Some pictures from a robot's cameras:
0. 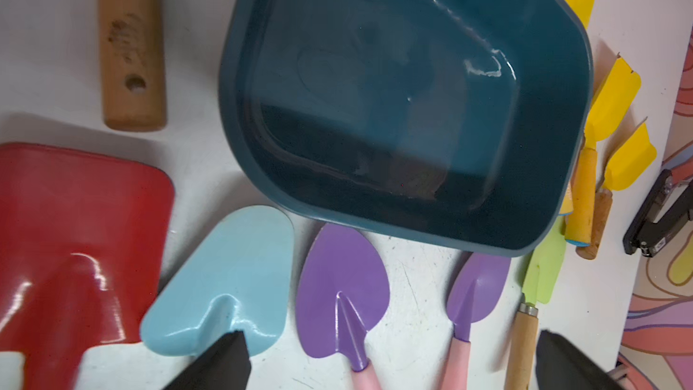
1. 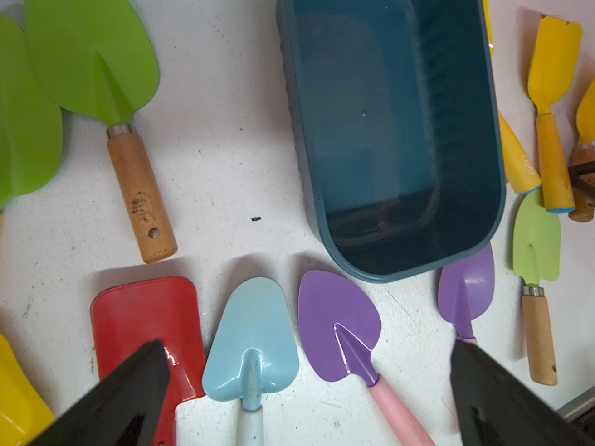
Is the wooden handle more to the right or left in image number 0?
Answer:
left
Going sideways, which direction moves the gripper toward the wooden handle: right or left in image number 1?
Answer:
left
